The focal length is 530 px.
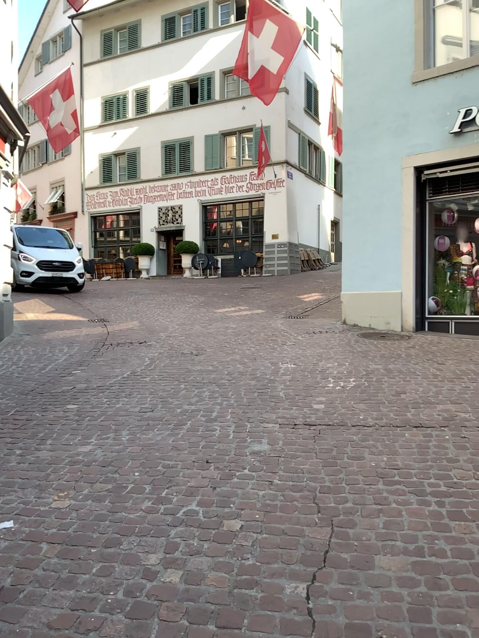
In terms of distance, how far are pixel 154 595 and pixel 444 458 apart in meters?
1.88

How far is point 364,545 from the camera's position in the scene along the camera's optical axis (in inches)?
90.9

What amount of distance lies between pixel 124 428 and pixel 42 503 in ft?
3.74

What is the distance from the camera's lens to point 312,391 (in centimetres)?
465

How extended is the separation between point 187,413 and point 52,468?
122 cm

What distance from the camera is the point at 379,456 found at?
319 cm

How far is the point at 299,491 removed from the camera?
282cm

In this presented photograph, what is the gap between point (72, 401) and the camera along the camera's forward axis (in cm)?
469

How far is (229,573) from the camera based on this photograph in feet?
7.08

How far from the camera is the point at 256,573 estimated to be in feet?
7.06

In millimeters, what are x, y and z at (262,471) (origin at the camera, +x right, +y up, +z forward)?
(125, -896, 3090)

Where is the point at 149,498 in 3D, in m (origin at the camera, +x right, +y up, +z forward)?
(-0.48, -0.96, 2.81)

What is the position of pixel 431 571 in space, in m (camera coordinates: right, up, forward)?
(0.76, -1.01, 2.12)

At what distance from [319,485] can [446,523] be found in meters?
0.67

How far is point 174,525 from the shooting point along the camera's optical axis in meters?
2.53

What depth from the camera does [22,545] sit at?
244cm
